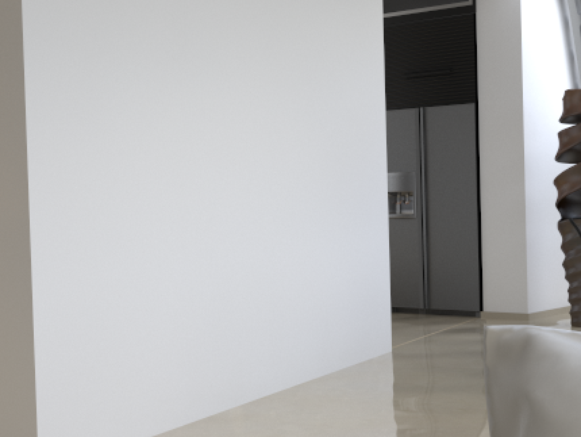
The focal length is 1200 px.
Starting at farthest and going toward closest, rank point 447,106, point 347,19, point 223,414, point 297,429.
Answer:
point 447,106 → point 347,19 → point 223,414 → point 297,429

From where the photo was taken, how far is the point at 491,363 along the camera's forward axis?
1.45 meters

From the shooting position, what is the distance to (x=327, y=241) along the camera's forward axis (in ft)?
23.7

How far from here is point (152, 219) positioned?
5.49m

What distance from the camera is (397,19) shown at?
10.5 meters

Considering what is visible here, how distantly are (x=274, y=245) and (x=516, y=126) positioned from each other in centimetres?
384

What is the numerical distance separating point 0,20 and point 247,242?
6.71 feet

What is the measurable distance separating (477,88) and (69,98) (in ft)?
18.6

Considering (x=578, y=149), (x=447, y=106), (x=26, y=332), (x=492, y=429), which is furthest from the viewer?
(x=447, y=106)

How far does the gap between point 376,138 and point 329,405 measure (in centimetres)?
238

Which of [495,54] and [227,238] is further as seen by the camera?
[495,54]

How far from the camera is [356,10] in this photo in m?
7.68

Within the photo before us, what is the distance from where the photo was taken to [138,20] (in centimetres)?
542

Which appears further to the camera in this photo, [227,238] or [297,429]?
[227,238]

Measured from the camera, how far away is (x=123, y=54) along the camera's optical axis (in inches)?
209

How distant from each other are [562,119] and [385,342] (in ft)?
8.11

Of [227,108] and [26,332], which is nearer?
[26,332]

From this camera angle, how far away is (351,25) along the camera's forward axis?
762 cm

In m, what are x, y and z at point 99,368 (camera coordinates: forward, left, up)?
(5.09, 0.82, -0.64)

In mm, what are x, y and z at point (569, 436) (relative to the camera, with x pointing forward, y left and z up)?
(1195, -278, -217)

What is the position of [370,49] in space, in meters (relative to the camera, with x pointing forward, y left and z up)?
(7.89, -0.53, 1.11)

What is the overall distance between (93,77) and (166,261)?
3.20 ft

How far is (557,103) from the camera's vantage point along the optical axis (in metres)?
10.2
